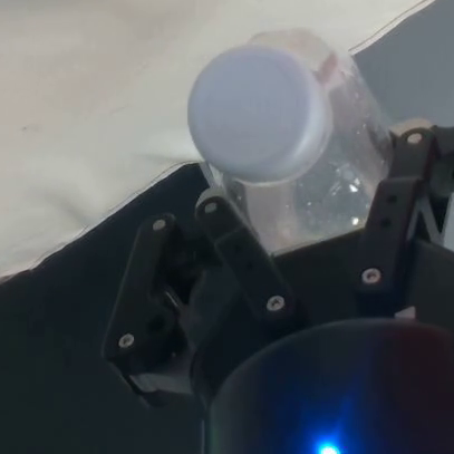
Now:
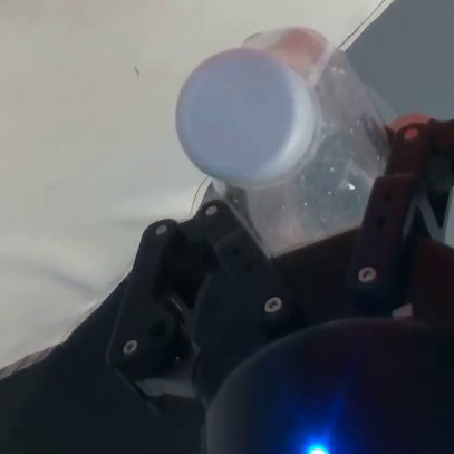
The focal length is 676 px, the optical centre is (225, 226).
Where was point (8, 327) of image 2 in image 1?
out of view
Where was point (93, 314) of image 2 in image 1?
[72, 242]
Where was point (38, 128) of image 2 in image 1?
[140, 44]
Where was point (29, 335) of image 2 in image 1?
[9, 258]
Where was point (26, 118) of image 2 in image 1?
[136, 30]
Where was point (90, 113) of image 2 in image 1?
[194, 33]
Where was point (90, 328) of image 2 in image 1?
[66, 256]
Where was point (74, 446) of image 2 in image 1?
[37, 378]
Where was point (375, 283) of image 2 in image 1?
moved
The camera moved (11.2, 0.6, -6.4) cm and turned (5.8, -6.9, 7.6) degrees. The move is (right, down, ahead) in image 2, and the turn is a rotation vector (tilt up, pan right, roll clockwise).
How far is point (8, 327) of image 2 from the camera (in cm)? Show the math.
Same point in image 1: out of view, so can't triangulate
Depth by eye ≈ 81.0 cm
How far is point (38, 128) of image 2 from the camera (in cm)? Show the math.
Same point in image 1: (140, 44)
Lens distortion: small
Without the rotation = (140, 44) rotated by (-5.8, 6.9, -7.6) degrees = (204, 124)
Shift in x = 204 - 38 = 166 px
Pixels from centre = 204 - 225 = -21 px
Depth = (focal length × move right - pixels from centre × move ahead) / shift = (676 × 11.2 - (-21) × (-6.4)) / 166 = (7571.2 - 134.4) / 166 = 7436.8 / 166 = 44.8 cm
